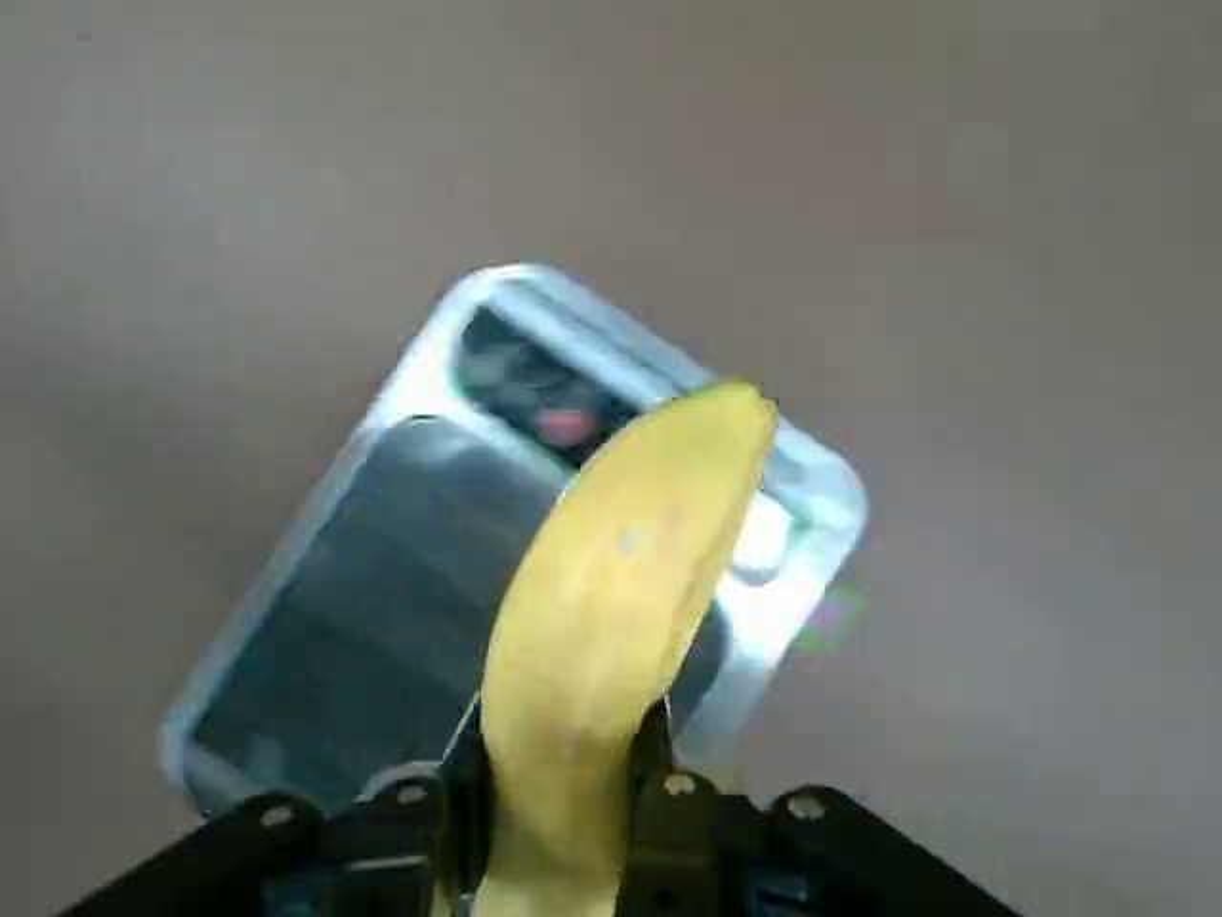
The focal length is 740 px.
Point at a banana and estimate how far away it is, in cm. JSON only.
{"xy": [608, 597], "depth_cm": 12.7}
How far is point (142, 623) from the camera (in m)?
0.263
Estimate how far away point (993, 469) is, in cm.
27.9
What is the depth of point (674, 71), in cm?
28.2
